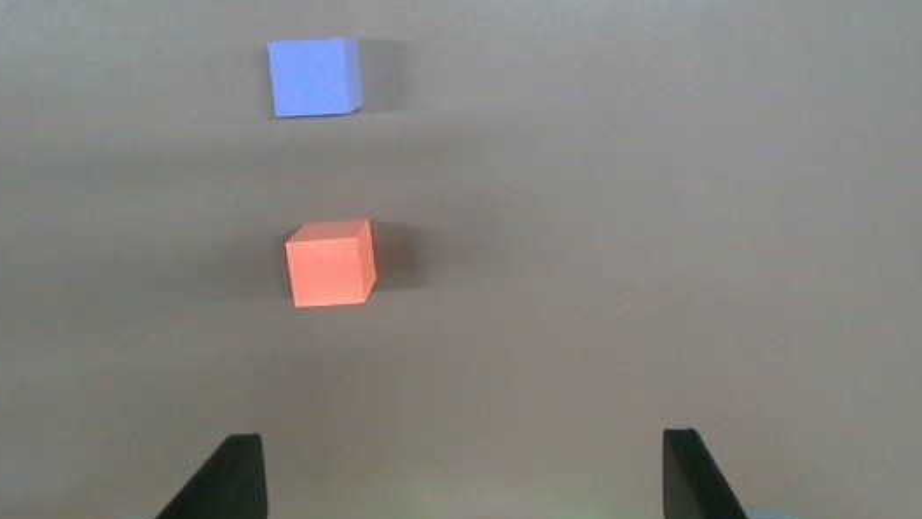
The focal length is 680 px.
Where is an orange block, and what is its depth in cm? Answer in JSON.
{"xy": [332, 264], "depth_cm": 58.9}
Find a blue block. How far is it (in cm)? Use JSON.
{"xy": [316, 76], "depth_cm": 55.1}
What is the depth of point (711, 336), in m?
0.677
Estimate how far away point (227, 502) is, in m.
0.130
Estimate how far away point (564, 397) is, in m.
0.692
